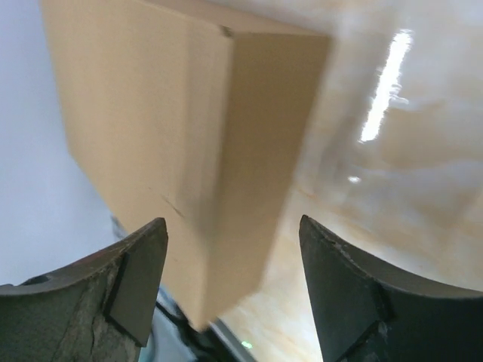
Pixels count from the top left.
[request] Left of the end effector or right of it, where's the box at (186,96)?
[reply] left
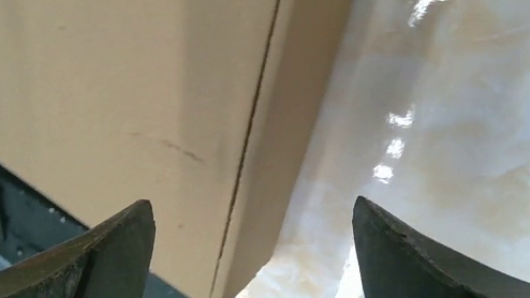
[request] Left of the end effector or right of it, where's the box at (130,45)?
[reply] left
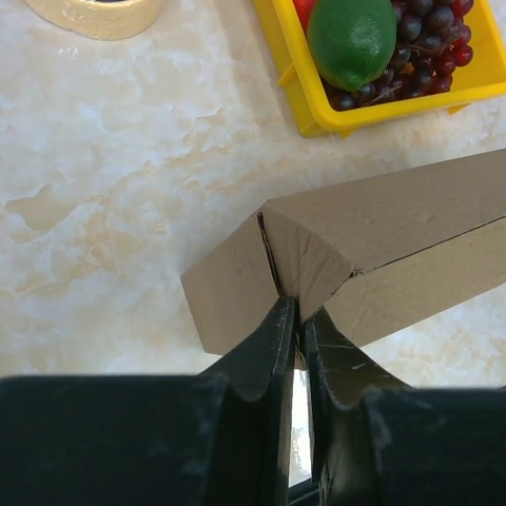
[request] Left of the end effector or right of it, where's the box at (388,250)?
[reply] right
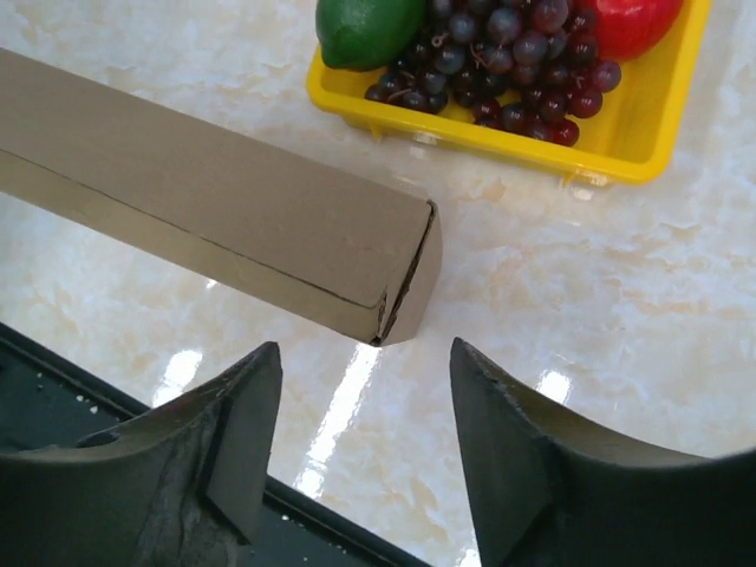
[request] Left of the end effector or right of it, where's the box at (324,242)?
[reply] left
